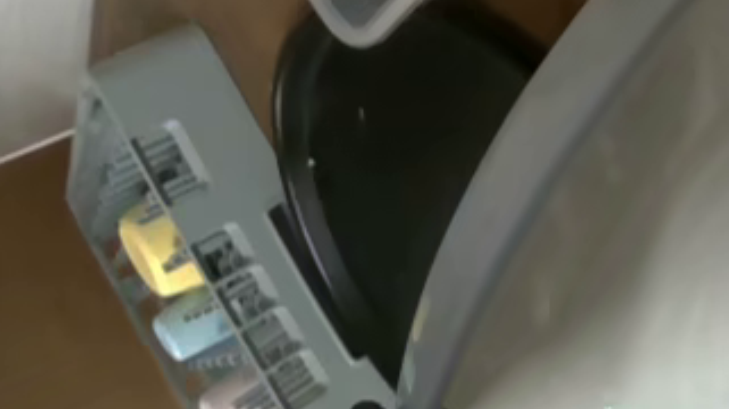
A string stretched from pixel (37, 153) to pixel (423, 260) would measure 92.1 cm.
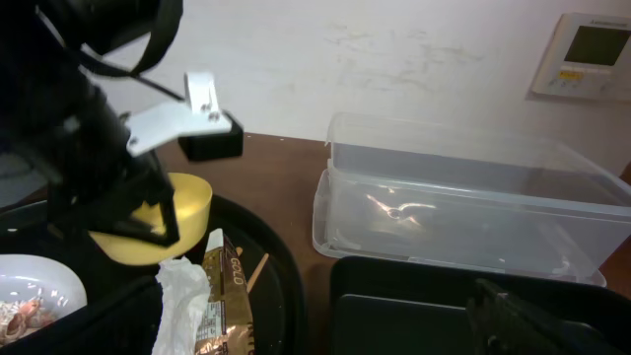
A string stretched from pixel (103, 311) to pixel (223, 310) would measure 17.9 cm.
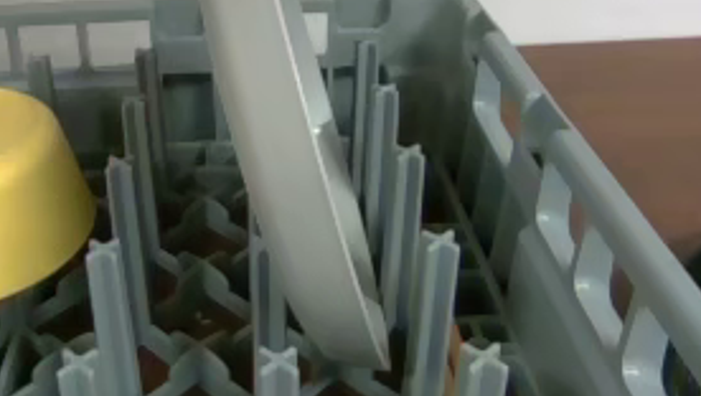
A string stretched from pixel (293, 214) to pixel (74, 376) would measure 7.4 cm.
